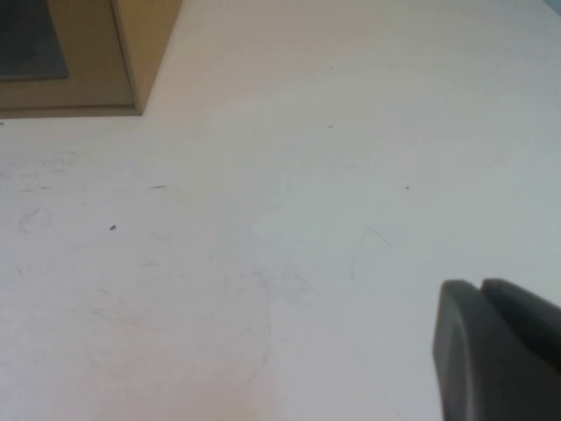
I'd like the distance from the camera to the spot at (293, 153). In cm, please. 39.1 centimeters
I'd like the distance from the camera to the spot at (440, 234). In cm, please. 32.3 centimeters
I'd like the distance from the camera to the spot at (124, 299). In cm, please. 29.4 centimeters
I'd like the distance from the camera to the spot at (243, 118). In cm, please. 42.9 centimeters
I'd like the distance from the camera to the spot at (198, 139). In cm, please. 40.8 centimeters
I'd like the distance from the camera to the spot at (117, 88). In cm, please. 42.1 centimeters
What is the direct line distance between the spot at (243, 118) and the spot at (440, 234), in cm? 18.7 centimeters
